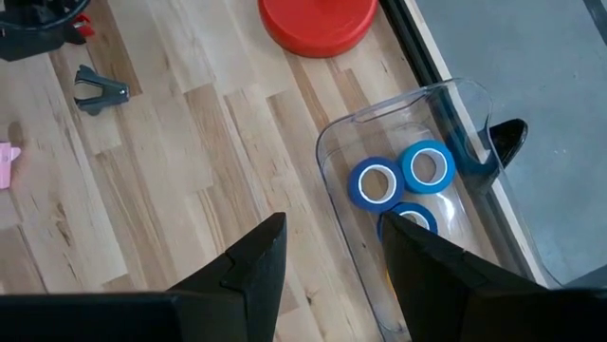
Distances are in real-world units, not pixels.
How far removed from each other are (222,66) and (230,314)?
373mm

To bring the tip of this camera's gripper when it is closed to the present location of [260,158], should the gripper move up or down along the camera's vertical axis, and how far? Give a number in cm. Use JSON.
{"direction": "up", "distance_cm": 3.4}

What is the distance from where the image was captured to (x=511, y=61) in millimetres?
1303

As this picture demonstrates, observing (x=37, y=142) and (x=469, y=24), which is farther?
(x=469, y=24)

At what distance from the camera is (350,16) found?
0.36 m

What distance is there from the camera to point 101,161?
0.36m

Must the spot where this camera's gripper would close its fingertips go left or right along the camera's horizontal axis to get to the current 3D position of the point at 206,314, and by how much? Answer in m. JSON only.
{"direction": "left", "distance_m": 0.024}

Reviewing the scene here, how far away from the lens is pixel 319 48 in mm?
364

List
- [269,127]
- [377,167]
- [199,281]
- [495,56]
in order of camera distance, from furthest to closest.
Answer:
[495,56] → [269,127] → [377,167] → [199,281]

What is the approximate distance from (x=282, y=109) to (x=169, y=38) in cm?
16.7

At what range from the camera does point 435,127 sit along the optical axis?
381 mm

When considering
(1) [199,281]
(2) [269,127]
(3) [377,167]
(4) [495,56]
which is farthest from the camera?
(4) [495,56]

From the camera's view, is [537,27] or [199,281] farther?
[537,27]

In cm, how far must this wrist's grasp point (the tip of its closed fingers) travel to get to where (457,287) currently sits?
5.1

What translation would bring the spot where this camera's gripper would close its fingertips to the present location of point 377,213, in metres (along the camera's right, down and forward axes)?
(0.071, 0.032, 0.258)

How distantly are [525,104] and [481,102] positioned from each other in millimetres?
1162

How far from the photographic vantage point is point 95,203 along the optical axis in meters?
0.36

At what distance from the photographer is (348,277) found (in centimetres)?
36.0

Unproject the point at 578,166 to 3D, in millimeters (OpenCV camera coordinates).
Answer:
(1117, -19, 1259)

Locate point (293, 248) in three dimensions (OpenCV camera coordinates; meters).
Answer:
(-0.018, 0.091, 0.361)

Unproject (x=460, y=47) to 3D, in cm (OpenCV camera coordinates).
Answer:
(64.9, -52.6, 130.1)

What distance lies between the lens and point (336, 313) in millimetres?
356

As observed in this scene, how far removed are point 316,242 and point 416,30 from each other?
0.28 meters

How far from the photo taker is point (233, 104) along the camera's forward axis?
1.228ft

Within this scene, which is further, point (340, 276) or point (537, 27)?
point (537, 27)

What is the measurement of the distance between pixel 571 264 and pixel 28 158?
5.486ft

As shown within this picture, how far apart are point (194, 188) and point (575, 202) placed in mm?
1513
